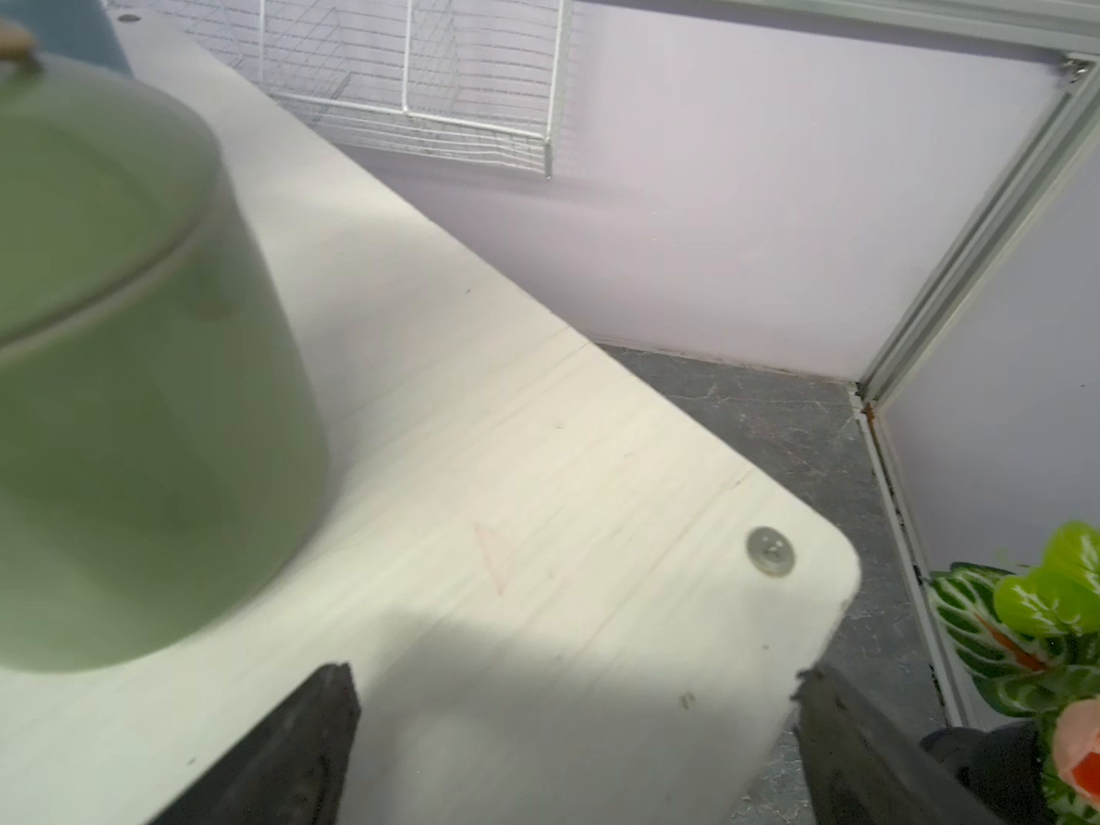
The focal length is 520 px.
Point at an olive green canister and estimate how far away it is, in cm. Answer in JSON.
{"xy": [77, 441], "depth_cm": 6.9}
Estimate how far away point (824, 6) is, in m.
0.408
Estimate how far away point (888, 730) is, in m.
0.074
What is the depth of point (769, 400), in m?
0.662
